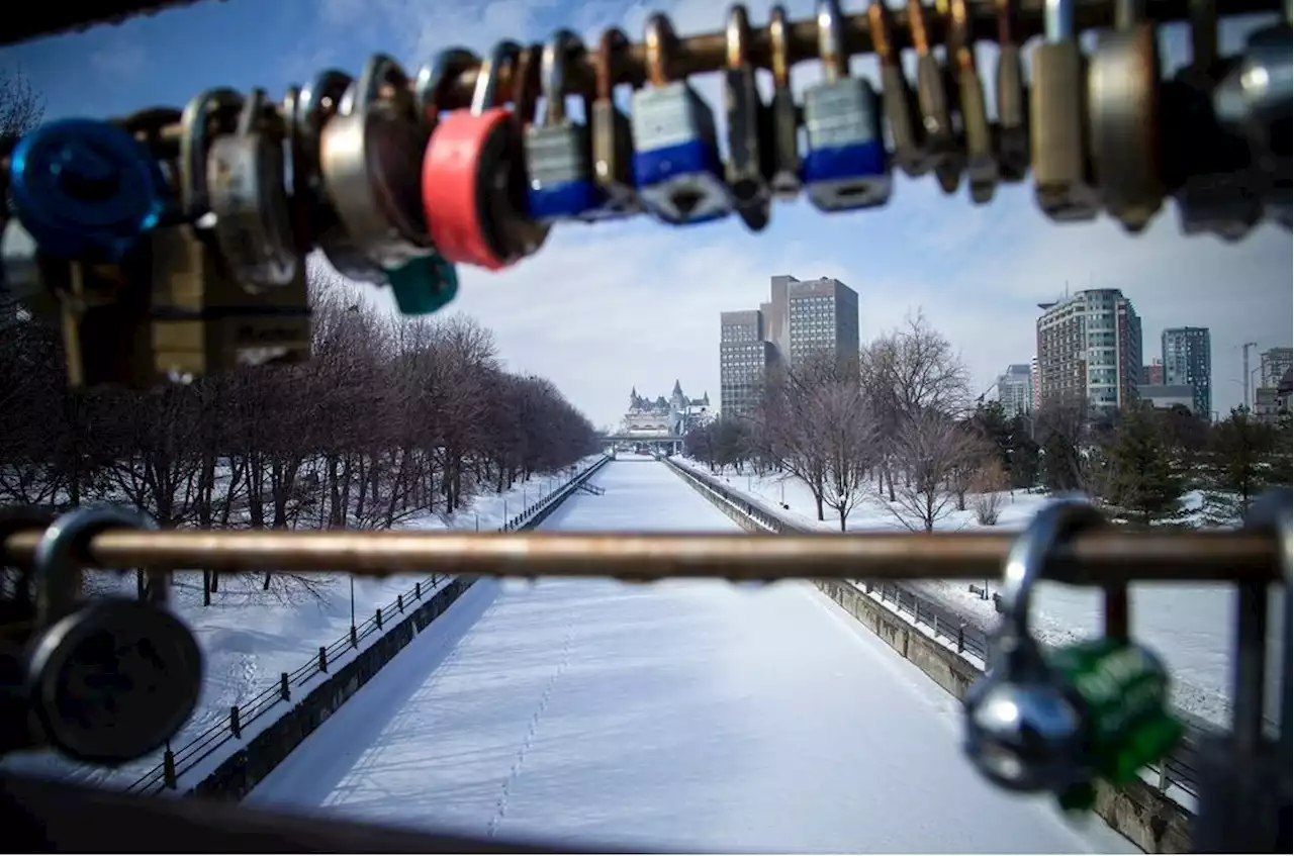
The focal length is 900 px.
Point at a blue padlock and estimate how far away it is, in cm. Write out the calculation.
Pixel: (674, 143)
Opposite edges: (651, 15), (692, 222)
Span in pixels = sqrt((692 - 651)**2 + (222 - 15)**2) = 211 px
Physical span ~ 7.5 cm
Depth = focal length * physical span / span in pixels = 900 * 7.5 / 211 = 32.0 cm
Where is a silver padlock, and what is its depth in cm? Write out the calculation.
Pixel: (1025, 680)
Opposite edges: (1020, 791), (1045, 507)
Span in pixels = sqrt((1045 - 1020)**2 + (791 - 507)**2) = 285 px
Physical span ~ 7.3 cm
Depth = focal length * physical span / span in pixels = 900 * 7.3 / 285 = 23.1 cm
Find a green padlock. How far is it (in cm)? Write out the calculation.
Pixel: (1117, 708)
Opposite edges: (1109, 639), (1126, 783)
Span in pixels = sqrt((1126 - 1109)**2 + (783 - 639)**2) = 145 px
Physical span ~ 3.9 cm
Depth = focal length * physical span / span in pixels = 900 * 3.9 / 145 = 24.2 cm
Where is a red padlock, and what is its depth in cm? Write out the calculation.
Pixel: (479, 176)
Opposite edges: (476, 264), (494, 46)
Span in pixels = sqrt((494 - 476)**2 + (264 - 46)**2) = 219 px
Physical span ~ 8.0 cm
Depth = focal length * physical span / span in pixels = 900 * 8.0 / 219 = 32.9 cm
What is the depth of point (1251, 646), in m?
0.26
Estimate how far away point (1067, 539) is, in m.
0.25
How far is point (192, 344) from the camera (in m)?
0.37
